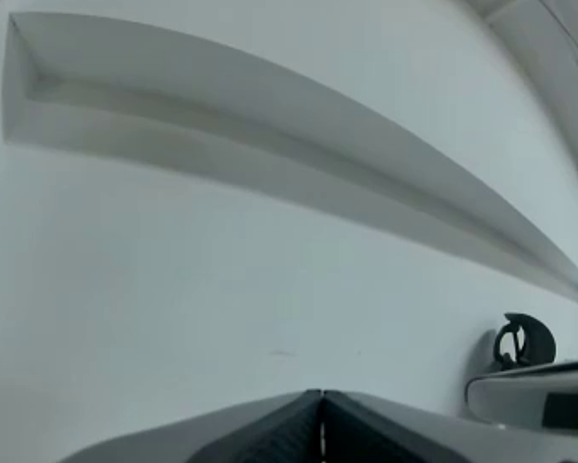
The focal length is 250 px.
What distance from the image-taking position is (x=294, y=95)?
42.6 cm

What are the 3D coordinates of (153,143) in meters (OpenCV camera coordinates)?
(-0.238, -0.157, 0.429)

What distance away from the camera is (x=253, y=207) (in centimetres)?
46.8

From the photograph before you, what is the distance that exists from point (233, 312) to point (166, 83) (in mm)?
419

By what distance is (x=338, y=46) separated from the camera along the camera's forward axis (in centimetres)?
43.4

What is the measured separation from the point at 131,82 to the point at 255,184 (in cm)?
30.2

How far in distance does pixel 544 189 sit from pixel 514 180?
0.454 metres

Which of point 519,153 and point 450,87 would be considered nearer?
point 450,87

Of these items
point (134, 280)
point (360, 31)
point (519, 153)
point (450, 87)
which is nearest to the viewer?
point (134, 280)

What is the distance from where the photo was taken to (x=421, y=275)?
58.6 cm

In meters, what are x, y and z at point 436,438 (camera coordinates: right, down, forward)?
(0.041, 0.060, 0.052)

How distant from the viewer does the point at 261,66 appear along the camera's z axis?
0.376 meters

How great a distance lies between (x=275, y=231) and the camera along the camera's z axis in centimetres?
47.3

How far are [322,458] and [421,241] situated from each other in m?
0.625

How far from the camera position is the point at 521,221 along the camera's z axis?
2.182 feet

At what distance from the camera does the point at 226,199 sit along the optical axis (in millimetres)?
453

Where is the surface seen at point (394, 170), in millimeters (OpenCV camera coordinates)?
(252, -154, 589)

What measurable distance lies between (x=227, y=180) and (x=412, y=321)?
51.5 centimetres

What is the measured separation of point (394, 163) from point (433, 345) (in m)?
0.473

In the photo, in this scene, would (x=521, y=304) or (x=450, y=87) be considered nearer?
(x=450, y=87)

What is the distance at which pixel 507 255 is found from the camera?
809mm

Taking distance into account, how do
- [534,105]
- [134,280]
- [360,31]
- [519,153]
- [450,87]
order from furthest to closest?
[534,105] > [519,153] > [450,87] > [360,31] > [134,280]

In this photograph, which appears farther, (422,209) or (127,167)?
(422,209)
